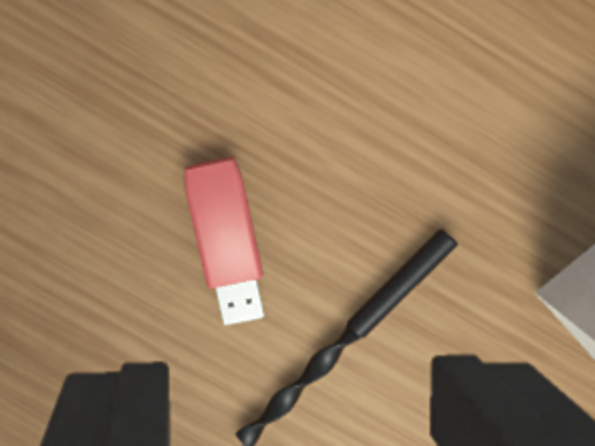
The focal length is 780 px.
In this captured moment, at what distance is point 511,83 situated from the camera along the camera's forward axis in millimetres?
228

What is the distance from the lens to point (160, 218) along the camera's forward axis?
0.745ft

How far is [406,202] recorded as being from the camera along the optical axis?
0.233m

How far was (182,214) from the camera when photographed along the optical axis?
0.228 m

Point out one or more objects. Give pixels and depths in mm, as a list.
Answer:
- USB stick (224, 237): 222 mm

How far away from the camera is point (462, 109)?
22.8 cm

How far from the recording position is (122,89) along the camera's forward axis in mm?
218

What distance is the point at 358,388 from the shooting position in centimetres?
24.5

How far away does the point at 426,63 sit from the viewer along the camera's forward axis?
224 mm
